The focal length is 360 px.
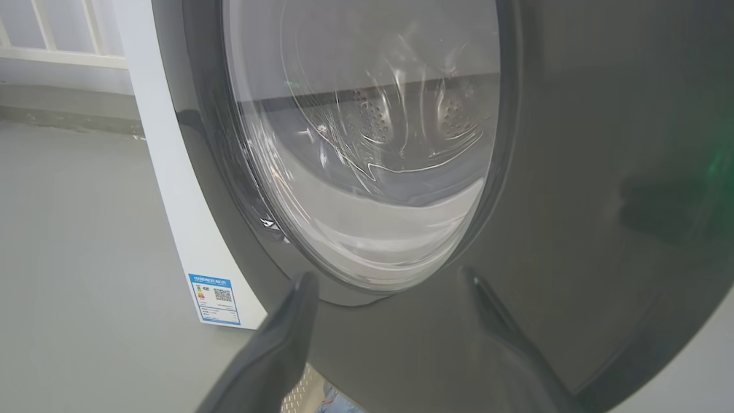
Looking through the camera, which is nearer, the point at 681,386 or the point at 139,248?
the point at 681,386

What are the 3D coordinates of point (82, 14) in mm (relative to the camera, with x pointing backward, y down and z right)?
(-1216, -630, -930)

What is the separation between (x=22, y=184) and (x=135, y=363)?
2.546ft

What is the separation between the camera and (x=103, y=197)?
0.97m

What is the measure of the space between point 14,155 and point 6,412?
38.46 inches

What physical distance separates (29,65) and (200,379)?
1511 millimetres

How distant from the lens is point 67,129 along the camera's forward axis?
4.367 ft

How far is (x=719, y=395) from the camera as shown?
55.5cm

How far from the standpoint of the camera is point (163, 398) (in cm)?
52.4

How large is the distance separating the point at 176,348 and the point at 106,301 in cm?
19.1

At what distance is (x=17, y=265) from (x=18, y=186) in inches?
15.06

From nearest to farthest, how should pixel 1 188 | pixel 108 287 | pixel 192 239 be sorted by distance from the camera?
pixel 192 239, pixel 108 287, pixel 1 188

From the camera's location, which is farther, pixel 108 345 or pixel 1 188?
pixel 1 188

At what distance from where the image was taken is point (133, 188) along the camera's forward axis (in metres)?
1.02

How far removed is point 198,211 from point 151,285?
0.32 metres

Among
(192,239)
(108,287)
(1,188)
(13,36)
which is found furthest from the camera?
(13,36)

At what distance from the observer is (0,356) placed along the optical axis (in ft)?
1.85

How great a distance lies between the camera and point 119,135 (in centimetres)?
132.4

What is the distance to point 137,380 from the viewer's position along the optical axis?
545 mm

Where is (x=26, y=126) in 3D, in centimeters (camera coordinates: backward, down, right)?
(-133.8, -28.8, -121.9)

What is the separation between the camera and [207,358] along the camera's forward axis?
583 millimetres

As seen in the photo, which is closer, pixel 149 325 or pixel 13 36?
pixel 149 325

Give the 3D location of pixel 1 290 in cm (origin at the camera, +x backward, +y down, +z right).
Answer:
(-68.1, 15.5, -67.6)
